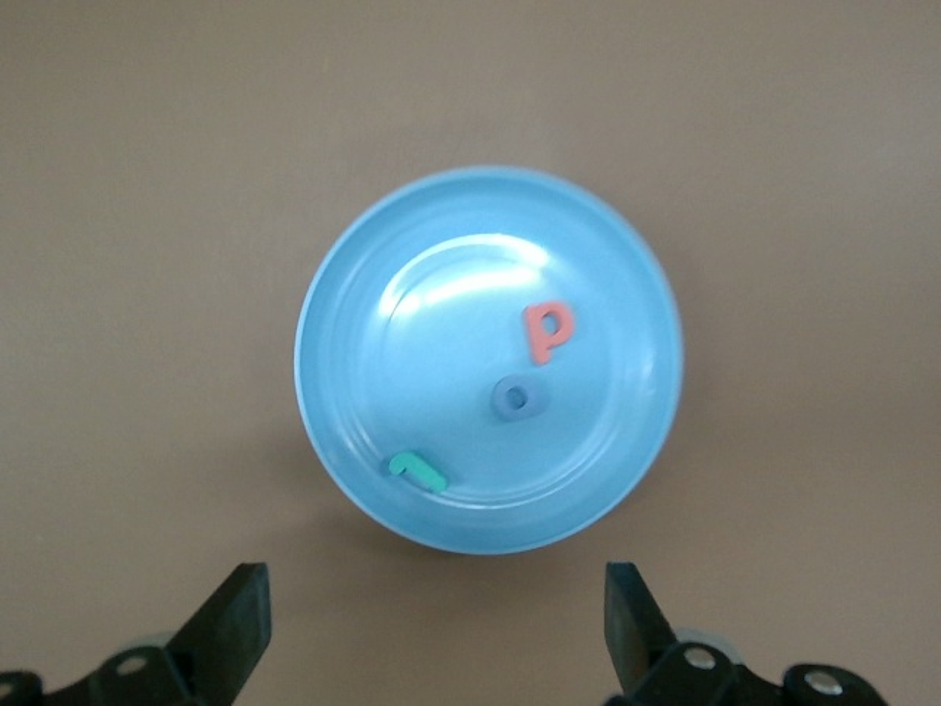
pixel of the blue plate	(355,427)
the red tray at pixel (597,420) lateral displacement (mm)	Not in the image
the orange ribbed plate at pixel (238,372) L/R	Can't see any orange ribbed plate
